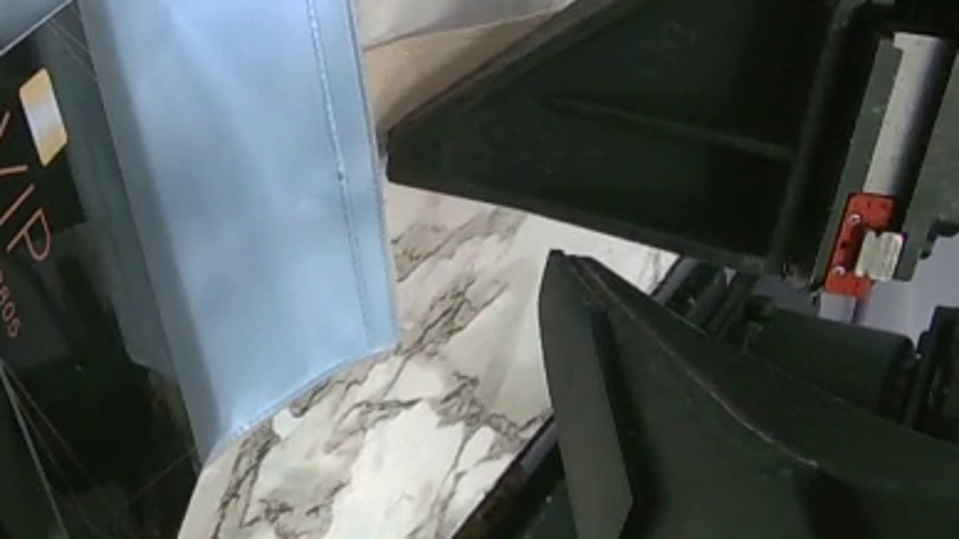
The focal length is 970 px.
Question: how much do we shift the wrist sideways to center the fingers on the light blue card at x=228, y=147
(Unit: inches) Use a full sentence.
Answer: The side-to-side move that centers the gripper on the light blue card at x=228, y=147 is 0.6in left.

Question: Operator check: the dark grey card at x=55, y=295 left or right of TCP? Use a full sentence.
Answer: To grasp the dark grey card at x=55, y=295, the jaws have to slide left.

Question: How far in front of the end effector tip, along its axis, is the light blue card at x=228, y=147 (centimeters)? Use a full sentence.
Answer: Along the gripper's pointing direction, the light blue card at x=228, y=147 lies ahead of the fingertips by 3.1cm.

